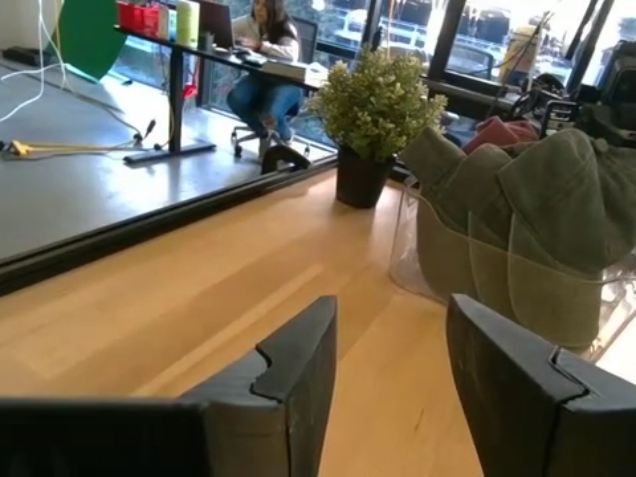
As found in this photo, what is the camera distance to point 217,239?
1.611 ft

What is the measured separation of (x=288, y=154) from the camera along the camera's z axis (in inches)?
28.51

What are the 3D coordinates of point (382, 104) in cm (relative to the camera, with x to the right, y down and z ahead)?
(8.2, -17.0, 53.8)

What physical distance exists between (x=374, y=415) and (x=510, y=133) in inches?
15.59

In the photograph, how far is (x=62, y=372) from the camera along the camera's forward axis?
29.4 centimetres

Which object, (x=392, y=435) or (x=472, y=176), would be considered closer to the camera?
(x=392, y=435)

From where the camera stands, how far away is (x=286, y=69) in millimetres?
2408

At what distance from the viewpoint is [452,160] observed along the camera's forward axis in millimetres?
433

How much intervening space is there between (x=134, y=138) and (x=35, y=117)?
0.792 meters

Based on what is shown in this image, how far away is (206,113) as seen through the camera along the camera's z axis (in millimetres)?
4815

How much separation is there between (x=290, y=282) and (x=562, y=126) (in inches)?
15.28

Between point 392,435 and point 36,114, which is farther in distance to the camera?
point 36,114

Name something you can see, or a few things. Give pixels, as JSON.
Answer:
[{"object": "seated person", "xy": [265, 47]}]

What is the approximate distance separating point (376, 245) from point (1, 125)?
3837mm

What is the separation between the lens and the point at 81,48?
15.534ft

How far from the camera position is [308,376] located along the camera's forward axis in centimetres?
6.5

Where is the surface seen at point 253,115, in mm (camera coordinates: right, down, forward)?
(-534, -1037, 3699)

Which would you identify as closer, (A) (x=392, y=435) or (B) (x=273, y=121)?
(A) (x=392, y=435)
